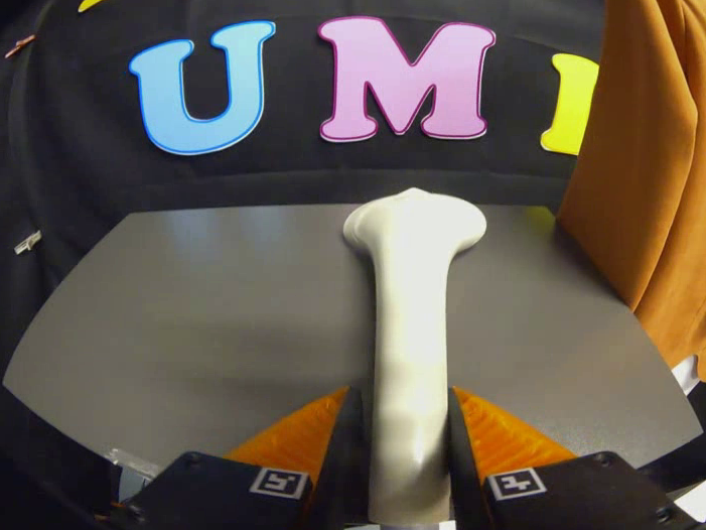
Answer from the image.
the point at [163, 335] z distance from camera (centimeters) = 22.3
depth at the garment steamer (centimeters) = 16.1
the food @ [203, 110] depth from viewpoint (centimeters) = Not in this picture.
